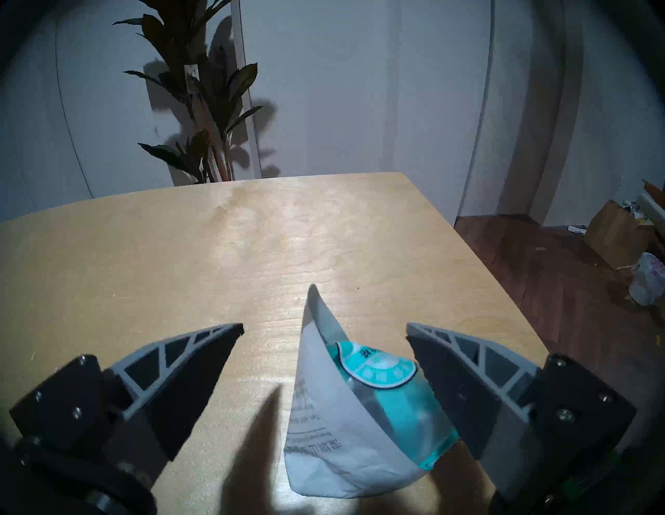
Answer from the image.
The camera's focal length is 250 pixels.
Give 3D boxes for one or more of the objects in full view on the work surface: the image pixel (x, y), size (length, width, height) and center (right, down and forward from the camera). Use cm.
- white paper packet: [333, 447], [7.3, 5.0, 8.7], [-0.2, 7.7, 10.7] cm

